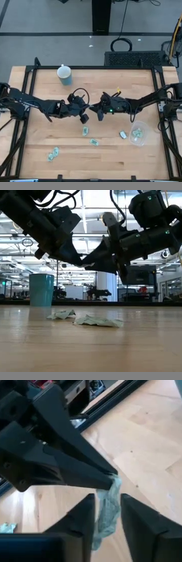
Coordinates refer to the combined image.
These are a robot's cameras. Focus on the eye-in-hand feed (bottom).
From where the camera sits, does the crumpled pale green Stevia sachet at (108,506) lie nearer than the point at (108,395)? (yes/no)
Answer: yes
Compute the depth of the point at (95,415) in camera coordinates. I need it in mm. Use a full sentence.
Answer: The point at (95,415) sits 481 millimeters from the camera.
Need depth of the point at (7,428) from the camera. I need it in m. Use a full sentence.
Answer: Along the camera's viewing axis, the point at (7,428) is 0.099 meters out.
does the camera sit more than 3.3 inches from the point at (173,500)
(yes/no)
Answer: yes
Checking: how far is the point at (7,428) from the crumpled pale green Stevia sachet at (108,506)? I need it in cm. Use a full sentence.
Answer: Going straight from the point at (7,428) to the crumpled pale green Stevia sachet at (108,506) covers 7.8 centimeters.
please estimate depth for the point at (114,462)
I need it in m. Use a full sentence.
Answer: From the lens, the point at (114,462) is about 0.309 meters away.
